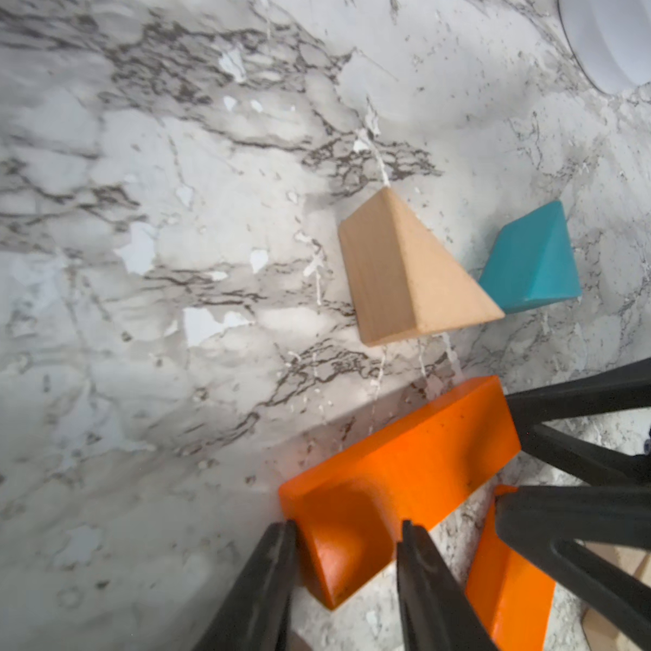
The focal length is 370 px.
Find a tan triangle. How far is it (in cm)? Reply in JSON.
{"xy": [416, 294], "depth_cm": 10.2}
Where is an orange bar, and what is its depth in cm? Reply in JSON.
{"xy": [412, 471], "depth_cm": 10.4}
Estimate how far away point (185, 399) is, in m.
0.093
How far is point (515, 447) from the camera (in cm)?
13.1
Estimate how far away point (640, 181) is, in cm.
29.9
